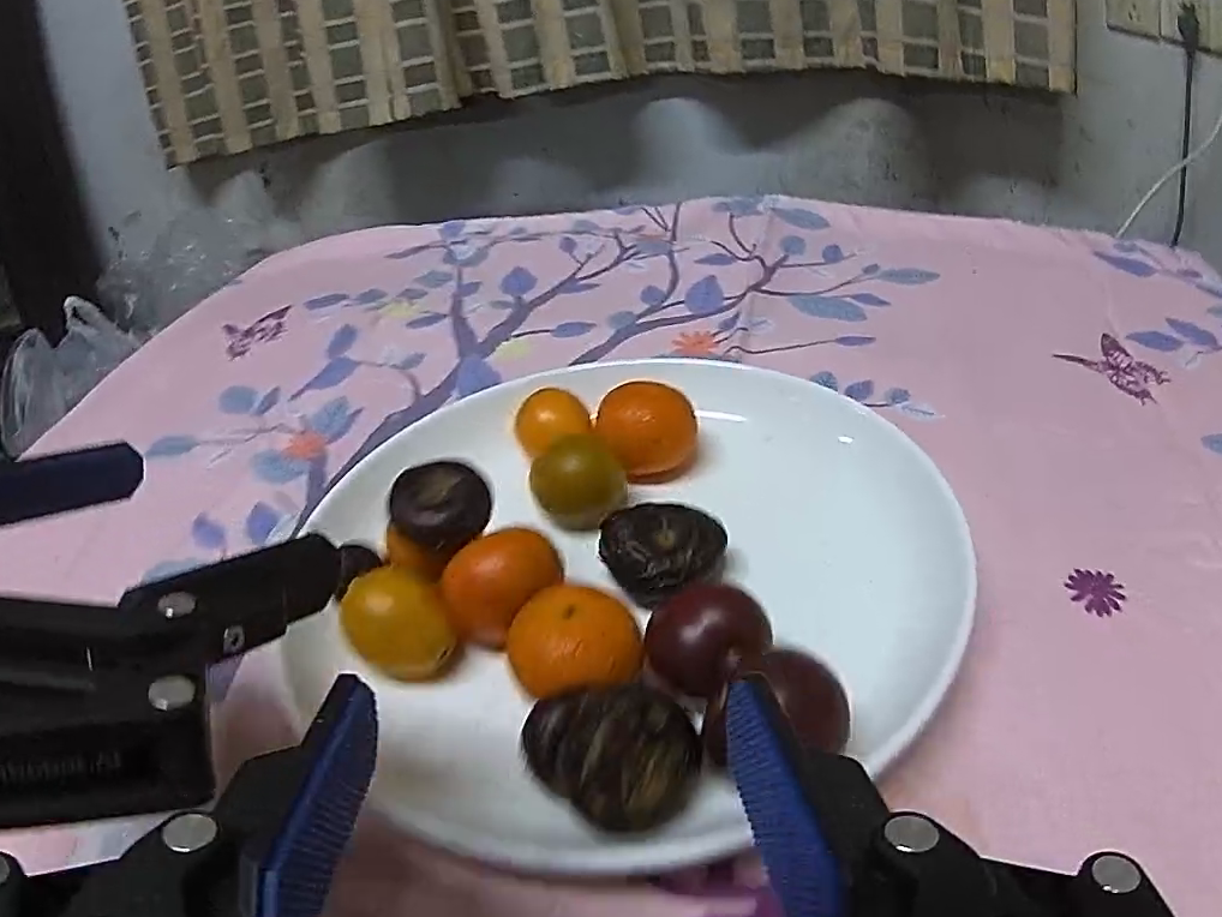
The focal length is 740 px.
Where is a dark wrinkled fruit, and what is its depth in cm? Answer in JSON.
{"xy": [611, 751], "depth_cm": 17.8}
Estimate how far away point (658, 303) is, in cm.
45.4
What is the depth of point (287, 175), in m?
1.152
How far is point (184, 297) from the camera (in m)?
1.082
